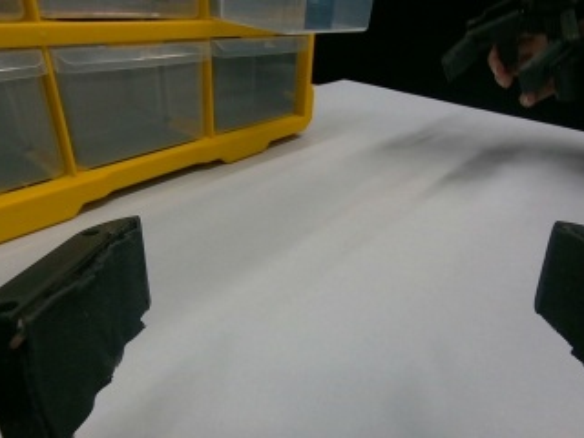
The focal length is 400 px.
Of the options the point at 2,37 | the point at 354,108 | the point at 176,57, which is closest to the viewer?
the point at 2,37

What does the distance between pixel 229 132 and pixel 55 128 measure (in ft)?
0.487

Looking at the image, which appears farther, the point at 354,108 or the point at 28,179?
the point at 354,108

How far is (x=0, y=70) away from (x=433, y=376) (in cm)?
27.1

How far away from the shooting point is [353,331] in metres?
0.199

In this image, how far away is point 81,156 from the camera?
0.906 feet

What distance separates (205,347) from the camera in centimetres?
18.5

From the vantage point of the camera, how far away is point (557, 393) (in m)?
0.172

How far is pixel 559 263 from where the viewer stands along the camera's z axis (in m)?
0.072

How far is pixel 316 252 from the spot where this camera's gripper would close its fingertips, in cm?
14.4

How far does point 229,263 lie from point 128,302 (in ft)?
0.508

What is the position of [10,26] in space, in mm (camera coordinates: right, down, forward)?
(-151, -103, 216)

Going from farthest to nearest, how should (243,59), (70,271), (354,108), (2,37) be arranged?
(354,108)
(243,59)
(2,37)
(70,271)

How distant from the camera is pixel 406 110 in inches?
22.32

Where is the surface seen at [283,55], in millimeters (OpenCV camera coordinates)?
(-8, -160, 387)

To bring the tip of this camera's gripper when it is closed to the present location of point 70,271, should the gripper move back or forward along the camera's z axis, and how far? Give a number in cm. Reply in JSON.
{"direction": "back", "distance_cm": 4.1}

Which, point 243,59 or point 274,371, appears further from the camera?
point 243,59

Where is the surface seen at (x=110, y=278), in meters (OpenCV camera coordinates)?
(-0.037, 0.012, 0.081)

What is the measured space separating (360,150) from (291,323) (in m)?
0.263

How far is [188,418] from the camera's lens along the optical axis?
0.154 m

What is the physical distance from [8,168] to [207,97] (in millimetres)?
154

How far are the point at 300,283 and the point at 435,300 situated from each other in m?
0.077

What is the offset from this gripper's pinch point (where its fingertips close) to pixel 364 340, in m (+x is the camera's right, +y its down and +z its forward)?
(0.022, 0.052, 0.080)

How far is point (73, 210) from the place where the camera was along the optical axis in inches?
10.74

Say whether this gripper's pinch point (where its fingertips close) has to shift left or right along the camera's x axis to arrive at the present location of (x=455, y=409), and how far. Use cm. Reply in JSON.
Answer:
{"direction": "right", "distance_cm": 5.5}

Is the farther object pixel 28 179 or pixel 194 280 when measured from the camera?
pixel 28 179

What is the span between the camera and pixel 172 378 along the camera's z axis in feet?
0.556
